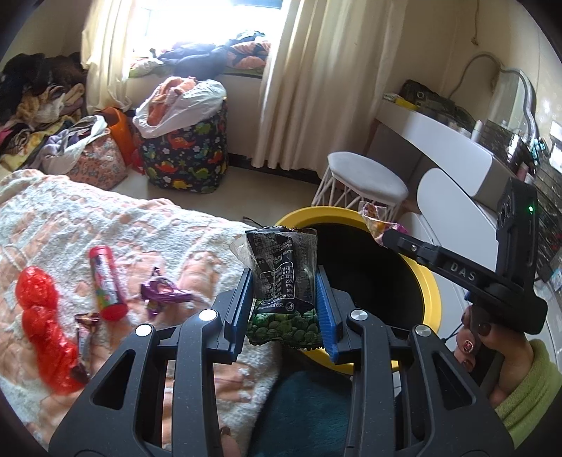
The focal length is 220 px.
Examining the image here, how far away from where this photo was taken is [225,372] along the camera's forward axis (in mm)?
168

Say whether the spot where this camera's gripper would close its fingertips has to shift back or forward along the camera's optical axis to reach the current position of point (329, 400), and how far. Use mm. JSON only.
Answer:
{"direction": "forward", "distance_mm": 24}

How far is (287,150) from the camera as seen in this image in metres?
1.251

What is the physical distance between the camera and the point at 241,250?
0.420ft

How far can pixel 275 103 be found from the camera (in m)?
1.049

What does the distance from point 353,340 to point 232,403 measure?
0.538ft

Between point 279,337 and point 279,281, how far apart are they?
0.030 meters

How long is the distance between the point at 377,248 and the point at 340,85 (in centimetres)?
106.1

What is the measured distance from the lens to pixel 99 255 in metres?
0.188

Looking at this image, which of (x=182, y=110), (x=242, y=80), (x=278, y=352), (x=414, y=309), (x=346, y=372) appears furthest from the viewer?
(x=242, y=80)

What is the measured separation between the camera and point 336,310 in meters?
0.082

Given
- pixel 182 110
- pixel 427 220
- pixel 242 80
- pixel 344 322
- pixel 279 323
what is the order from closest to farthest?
pixel 344 322, pixel 279 323, pixel 427 220, pixel 182 110, pixel 242 80

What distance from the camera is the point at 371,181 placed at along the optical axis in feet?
2.353

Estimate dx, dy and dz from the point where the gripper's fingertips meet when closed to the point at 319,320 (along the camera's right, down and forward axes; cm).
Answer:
(1.9, 1.1, -3.6)

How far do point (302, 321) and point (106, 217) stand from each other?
322 millimetres

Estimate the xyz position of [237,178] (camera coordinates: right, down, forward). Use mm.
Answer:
(-281, -300, 1379)

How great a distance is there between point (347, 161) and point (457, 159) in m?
0.438

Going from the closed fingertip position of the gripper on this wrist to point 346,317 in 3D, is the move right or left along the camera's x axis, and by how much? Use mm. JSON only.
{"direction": "right", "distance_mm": 27}

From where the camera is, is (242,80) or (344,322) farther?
(242,80)

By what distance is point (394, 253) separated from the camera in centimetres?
34.2

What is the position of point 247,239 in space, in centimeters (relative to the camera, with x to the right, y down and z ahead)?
(-1.9, 0.9, 12.6)

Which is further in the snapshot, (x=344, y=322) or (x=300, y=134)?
(x=300, y=134)

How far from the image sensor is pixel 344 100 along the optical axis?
3.376 feet

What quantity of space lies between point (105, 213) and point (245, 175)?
3.925 feet

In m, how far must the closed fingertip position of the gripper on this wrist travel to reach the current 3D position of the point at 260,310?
0.030

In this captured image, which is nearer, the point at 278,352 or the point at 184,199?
the point at 278,352

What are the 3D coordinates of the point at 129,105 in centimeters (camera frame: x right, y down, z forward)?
(-113.5, -88.5, 114.7)
